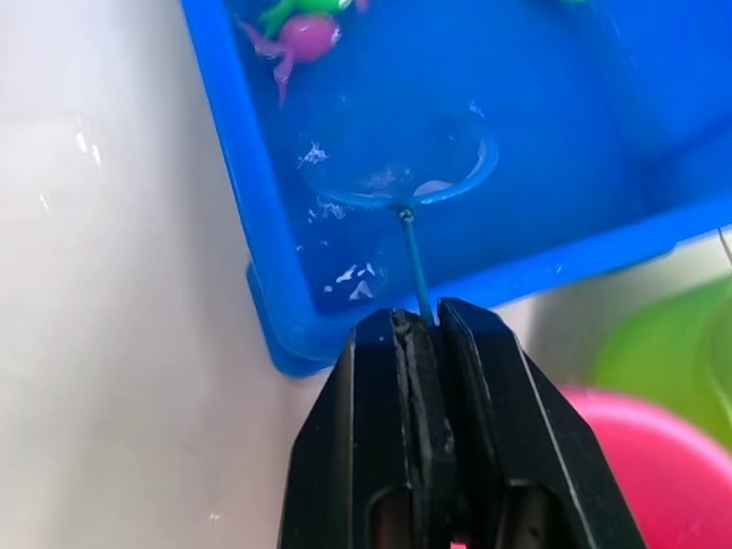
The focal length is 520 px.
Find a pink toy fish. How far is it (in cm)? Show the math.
Pixel: (306, 36)
Edges: (275, 57), (338, 26)
Apparent size = √((338 - 275)² + (57 - 26)²) = 70 px
Real size ≈ 2.8 cm
Depth = focal length · real size / apparent size = 520 · 2.8 / 70 = 20.8 cm
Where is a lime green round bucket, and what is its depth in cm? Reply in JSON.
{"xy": [718, 353], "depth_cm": 15.6}
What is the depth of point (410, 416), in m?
0.065
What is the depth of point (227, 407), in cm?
18.7
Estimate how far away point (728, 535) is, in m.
0.135
